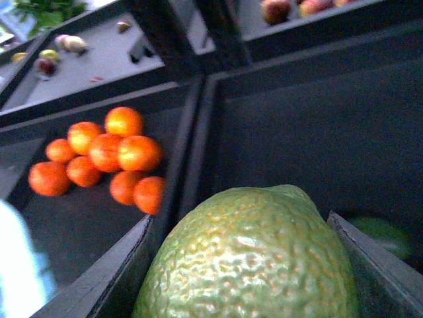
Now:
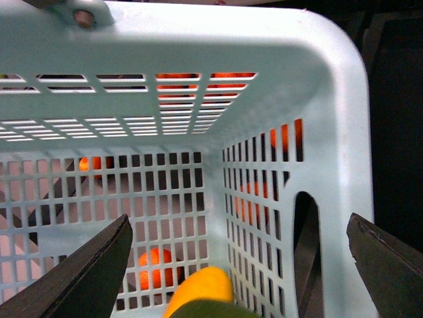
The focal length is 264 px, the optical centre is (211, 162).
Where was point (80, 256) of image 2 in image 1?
on the gripper
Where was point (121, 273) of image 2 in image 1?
on the gripper
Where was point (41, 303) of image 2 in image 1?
on the gripper
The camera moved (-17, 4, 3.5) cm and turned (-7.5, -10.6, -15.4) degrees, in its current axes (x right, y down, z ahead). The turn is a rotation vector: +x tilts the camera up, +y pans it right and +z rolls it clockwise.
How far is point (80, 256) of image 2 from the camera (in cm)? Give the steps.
Match in image 1: it moves with the camera, so can't triangulate
Depth ≈ 7.7 cm
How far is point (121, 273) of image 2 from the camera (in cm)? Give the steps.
Match in image 1: it moves with the camera, so can't triangulate
Depth ≈ 9.1 cm
